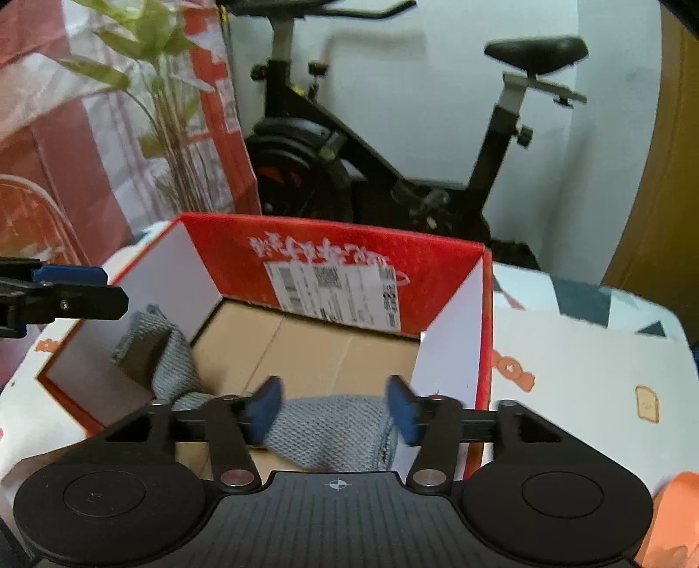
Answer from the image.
Question: What is the depth value of the red box located at 331,258? In cm, please. Number only.
Answer: 27.7

Question: what depth is the grey knit cloth located at 331,428 at
In cm, please. Number only.
Answer: 22.5

Question: Estimate how far from the lens the exercise bike located at 368,158 is. In cm, please. Number only.
Answer: 78.2

Question: Give the depth of the patterned table located at 581,349 relative to the camera. In cm, please. Number only.
Answer: 28.5

Question: Pixel 606,222 vs pixel 210,331: how much deeper into the scene is the first? In cm, please. Number only.
Answer: 13.1

